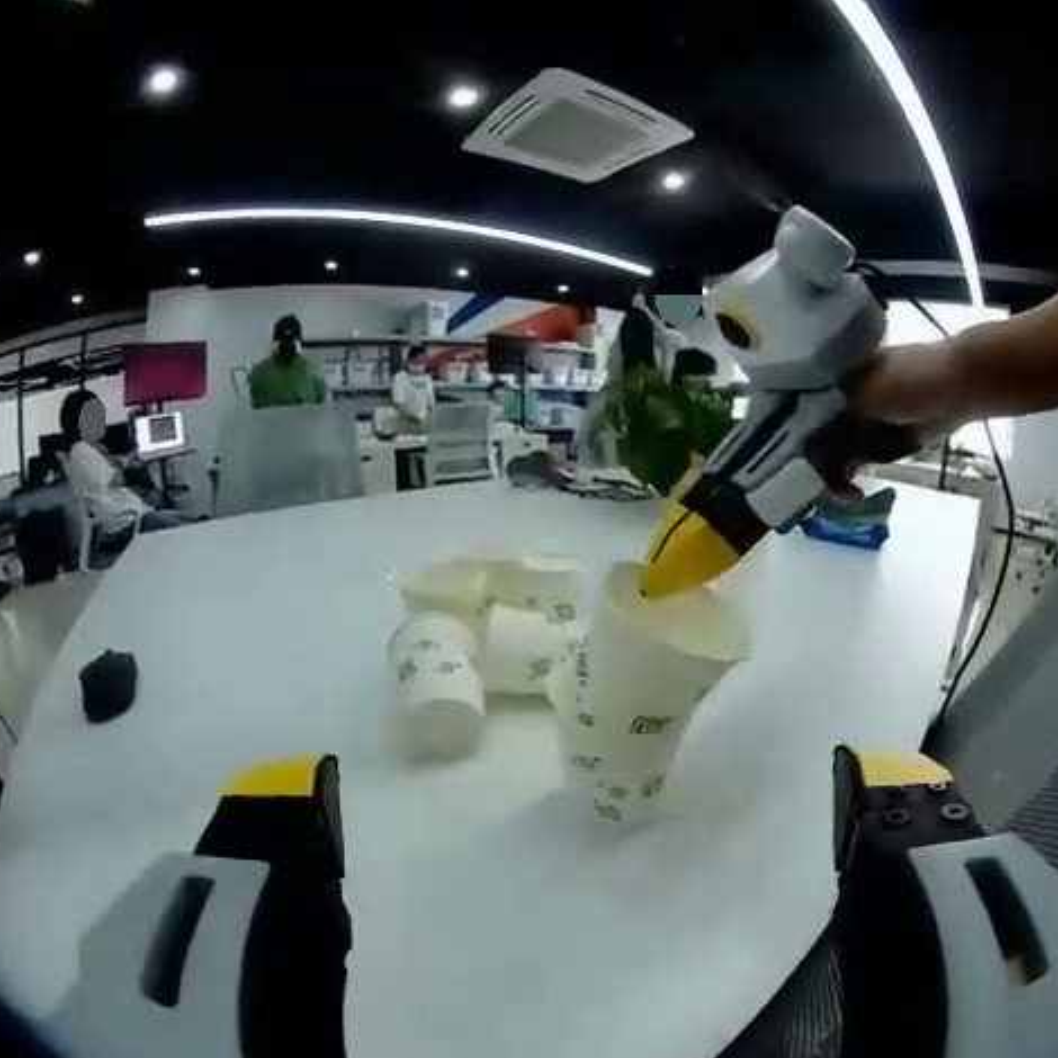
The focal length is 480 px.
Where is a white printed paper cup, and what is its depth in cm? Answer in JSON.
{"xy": [653, 658], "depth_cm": 18.5}
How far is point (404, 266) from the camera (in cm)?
460.7
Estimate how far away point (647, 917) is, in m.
0.17
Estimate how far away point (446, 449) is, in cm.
297.7
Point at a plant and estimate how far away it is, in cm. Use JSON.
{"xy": [662, 422], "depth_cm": 83.7}
